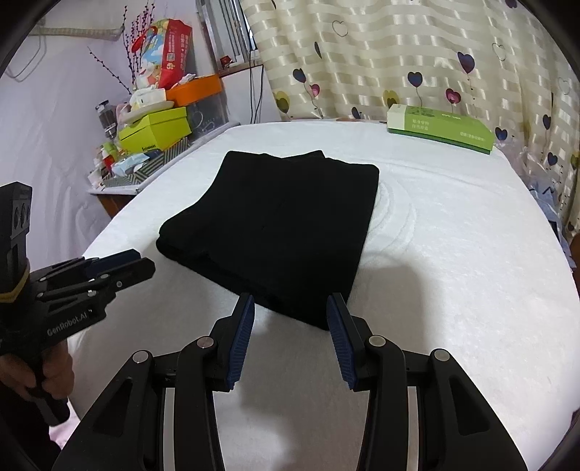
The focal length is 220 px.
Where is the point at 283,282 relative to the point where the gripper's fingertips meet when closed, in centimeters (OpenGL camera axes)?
(-0.5, 0.7, -3.9)

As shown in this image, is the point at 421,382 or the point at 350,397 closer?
the point at 421,382

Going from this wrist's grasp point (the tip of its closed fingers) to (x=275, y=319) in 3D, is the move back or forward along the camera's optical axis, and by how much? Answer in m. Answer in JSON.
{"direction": "forward", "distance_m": 0.030}

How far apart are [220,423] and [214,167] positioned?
401 mm

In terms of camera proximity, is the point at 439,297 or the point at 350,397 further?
the point at 439,297

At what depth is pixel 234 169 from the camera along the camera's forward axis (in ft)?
0.930

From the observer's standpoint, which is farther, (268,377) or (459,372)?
(268,377)

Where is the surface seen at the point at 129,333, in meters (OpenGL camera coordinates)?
(-0.155, -0.088, -0.164)

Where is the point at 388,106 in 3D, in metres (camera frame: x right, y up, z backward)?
(0.287, 0.393, -0.508)

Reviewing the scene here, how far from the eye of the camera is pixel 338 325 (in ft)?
0.307

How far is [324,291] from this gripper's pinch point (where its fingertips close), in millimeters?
37

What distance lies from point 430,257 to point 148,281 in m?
0.283

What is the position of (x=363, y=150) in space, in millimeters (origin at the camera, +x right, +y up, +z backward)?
(125, 154, -338)

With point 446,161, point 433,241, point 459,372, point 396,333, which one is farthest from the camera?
point 446,161

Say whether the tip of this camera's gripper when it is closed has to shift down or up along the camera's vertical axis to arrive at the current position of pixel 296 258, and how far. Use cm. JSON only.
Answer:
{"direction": "up", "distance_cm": 2.4}

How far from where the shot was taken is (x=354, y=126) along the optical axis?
1.437 ft

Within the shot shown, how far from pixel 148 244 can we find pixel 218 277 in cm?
14.6

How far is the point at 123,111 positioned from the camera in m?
0.693

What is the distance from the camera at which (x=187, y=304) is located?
0.181m

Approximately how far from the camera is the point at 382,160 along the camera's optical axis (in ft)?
0.999

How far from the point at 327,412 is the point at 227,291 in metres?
0.126

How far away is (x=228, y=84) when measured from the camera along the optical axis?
0.666 metres

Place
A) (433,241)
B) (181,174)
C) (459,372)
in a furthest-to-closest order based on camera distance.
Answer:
1. (181,174)
2. (433,241)
3. (459,372)

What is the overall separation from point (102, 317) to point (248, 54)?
33.66 inches

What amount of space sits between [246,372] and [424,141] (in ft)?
1.527

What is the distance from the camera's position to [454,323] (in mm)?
122

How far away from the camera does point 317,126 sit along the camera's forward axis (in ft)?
1.549
